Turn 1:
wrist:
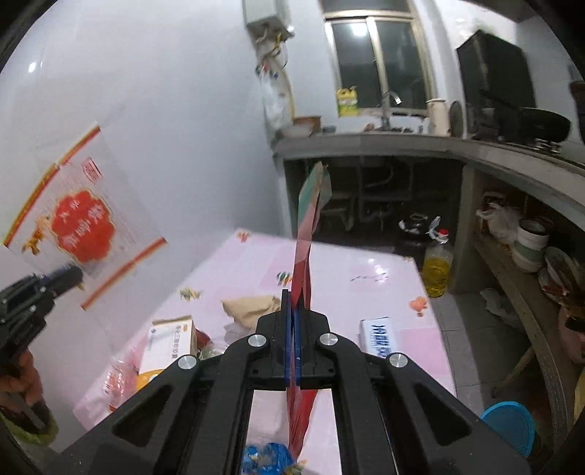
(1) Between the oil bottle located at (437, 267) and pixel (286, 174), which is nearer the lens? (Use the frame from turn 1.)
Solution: The oil bottle located at (437, 267), it seems.
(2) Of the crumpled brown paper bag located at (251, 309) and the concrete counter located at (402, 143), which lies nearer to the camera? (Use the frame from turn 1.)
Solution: Closer: the crumpled brown paper bag
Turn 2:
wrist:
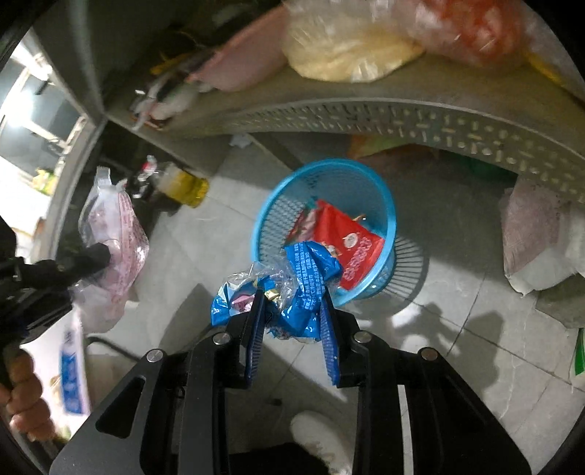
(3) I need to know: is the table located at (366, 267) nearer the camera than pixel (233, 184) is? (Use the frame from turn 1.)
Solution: Yes
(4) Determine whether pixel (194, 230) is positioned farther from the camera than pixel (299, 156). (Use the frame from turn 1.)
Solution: No
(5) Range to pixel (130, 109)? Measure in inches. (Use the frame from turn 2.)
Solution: 25.5 inches from the camera.
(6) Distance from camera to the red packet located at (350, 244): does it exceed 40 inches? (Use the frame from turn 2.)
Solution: No
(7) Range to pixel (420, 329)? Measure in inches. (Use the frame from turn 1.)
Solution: Roughly 12.2 inches.
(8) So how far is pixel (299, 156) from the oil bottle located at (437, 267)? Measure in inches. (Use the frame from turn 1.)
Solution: Around 36.3 inches.
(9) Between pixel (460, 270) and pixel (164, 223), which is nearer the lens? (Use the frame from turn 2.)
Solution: Pixel (460, 270), it seems.
